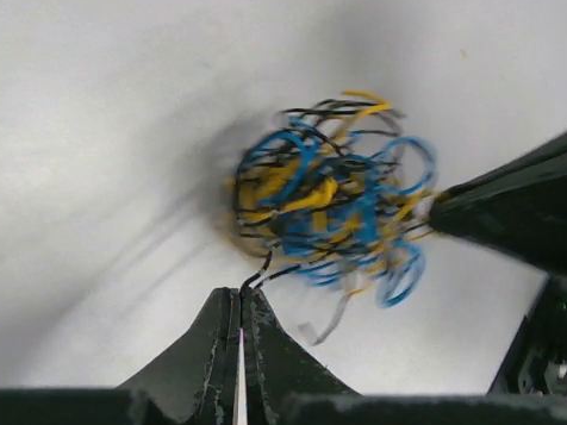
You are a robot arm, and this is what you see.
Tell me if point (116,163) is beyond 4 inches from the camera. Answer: yes
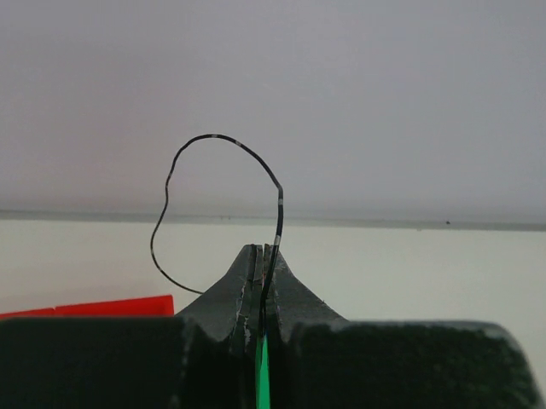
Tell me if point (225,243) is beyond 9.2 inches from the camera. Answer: yes
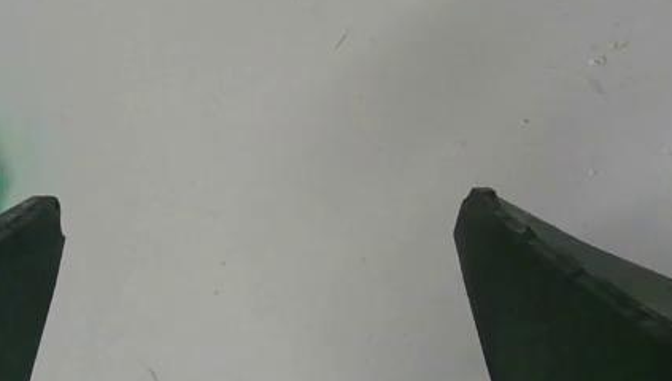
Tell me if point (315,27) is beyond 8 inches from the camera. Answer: yes
